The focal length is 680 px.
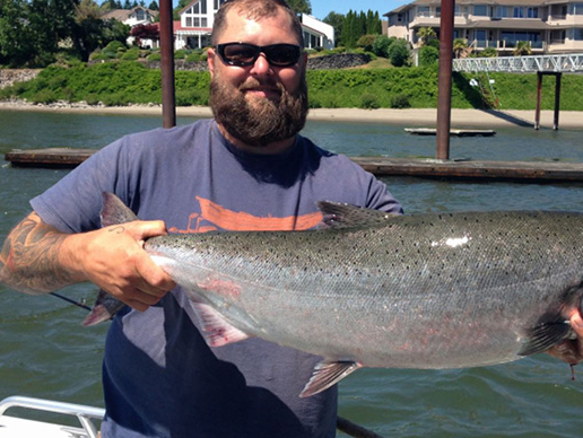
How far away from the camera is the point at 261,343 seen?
274 cm

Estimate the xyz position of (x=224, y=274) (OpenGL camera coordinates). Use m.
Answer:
(-0.26, -0.22, -2.64)

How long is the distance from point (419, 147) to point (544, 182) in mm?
13682

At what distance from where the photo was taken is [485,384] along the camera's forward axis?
8.20 metres

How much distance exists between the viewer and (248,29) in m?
2.90

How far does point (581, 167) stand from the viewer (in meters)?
22.5

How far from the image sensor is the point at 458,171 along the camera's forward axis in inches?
892

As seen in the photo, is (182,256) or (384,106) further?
(384,106)

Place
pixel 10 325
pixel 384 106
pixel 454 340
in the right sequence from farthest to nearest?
pixel 384 106 → pixel 10 325 → pixel 454 340

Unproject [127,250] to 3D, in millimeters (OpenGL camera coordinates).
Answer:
(-580, -109, -2412)

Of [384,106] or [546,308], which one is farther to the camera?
[384,106]

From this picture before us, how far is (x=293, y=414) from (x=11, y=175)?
22.7 meters

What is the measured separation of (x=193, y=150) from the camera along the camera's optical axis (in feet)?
9.48

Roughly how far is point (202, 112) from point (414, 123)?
19084 millimetres

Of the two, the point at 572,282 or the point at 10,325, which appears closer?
the point at 572,282

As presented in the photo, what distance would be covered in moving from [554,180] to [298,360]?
21453 mm

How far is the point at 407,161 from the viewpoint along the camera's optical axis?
23414 mm

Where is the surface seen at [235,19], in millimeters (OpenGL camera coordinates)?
(-246, 878, -2954)

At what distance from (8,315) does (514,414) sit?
7.15 m

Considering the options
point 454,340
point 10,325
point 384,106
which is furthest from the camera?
point 384,106

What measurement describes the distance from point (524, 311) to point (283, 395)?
1.00 meters

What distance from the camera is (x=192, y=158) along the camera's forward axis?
2.87 metres

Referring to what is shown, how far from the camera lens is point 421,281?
262cm
